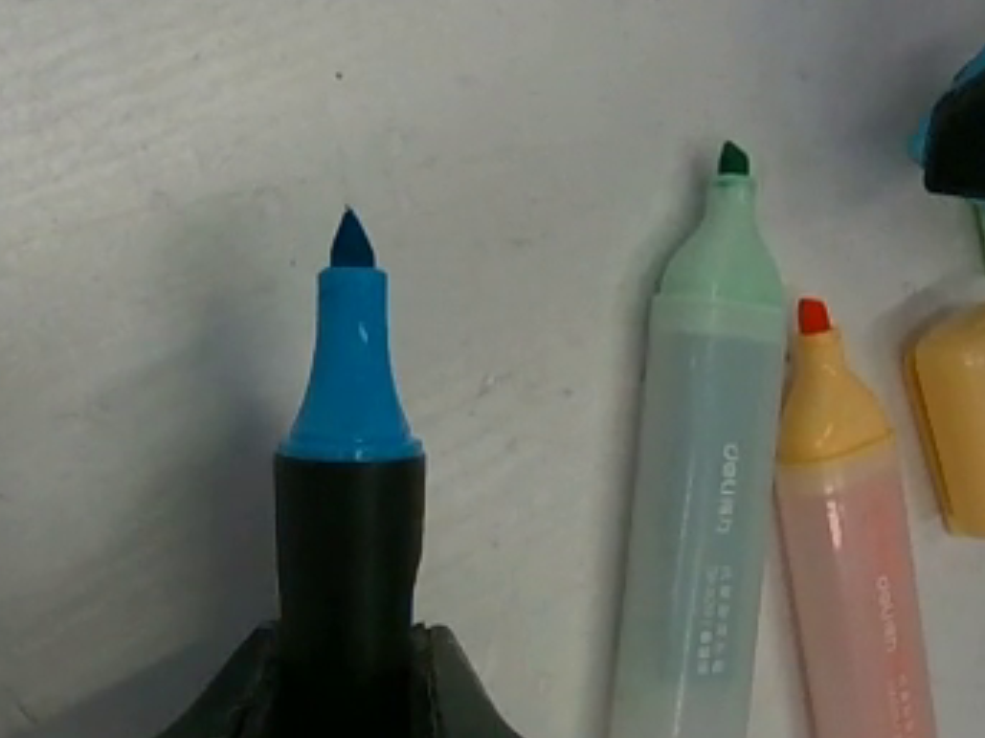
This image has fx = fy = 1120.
Which edge should a side-to-side scan start from, right or left, if the uncapped mint pen at 702,529 is meant to come ahead of the uncapped peach pen at 860,627?
1: left
2: right
Answer:
1
After mirroring the image left-to-right, is the uncapped mint pen at 702,529 on the left or right side?
1: left
2: right
Answer:
1
